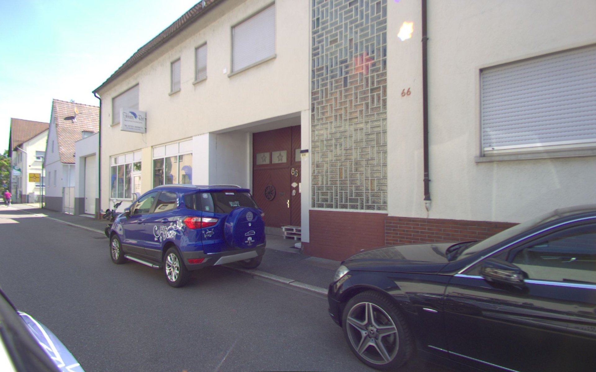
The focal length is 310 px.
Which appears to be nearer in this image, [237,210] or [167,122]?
[237,210]

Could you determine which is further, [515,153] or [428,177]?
[428,177]

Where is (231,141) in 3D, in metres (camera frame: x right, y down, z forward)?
(-2.11, -1.46, 10.62)

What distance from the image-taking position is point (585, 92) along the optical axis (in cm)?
406

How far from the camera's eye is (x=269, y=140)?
10.7 meters

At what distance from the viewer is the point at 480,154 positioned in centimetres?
472

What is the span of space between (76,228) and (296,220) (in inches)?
422

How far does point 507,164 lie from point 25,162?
182 feet

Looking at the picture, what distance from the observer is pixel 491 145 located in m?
4.75

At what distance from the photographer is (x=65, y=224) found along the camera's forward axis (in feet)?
50.8

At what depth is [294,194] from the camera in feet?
32.0

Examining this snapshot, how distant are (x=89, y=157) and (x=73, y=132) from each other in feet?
28.5

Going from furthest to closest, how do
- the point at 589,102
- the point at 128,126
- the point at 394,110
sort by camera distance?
the point at 128,126 > the point at 394,110 > the point at 589,102

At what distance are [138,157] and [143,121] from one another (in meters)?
1.72

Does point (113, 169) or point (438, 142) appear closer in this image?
point (438, 142)

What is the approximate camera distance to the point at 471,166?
4845 millimetres

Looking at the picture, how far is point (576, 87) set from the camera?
411cm

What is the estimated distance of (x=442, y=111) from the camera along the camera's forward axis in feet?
16.8

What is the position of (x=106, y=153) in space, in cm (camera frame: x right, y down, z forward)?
(-1010, -167, 1669)

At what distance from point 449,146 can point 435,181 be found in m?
0.59

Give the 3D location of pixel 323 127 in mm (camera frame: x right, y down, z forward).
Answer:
(686, -1273, 7064)

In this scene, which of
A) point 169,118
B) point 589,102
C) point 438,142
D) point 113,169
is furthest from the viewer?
point 113,169

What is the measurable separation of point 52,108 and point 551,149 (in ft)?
112
